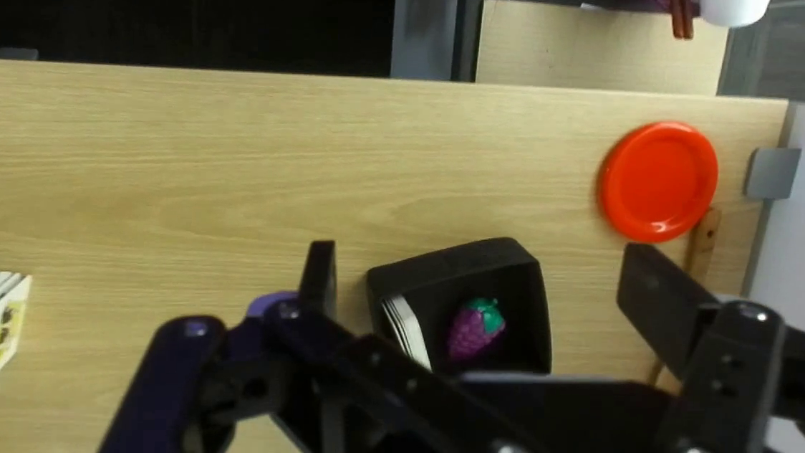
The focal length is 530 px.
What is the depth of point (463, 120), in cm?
53.2
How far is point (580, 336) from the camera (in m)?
0.628
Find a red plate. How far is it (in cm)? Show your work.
Pixel: (659, 175)
Edge pixels: (603, 209), (714, 154)
Span in pixels = sqrt((714 - 603)^2 + (209 - 154)^2) = 124 px
Actual span ≈ 13.7 cm
Depth = focal length * actual span / span in pixels = 530 * 13.7 / 124 = 58.6 cm
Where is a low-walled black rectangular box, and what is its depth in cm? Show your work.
Pixel: (487, 269)
Edge pixels: (372, 322), (546, 302)
Span in pixels = sqrt((546 - 372)^2 + (322 - 302)^2) = 175 px
Actual span ≈ 18.2 cm
Depth = focal length * actual span / span in pixels = 530 * 18.2 / 175 = 55.1 cm
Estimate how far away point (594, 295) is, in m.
0.615
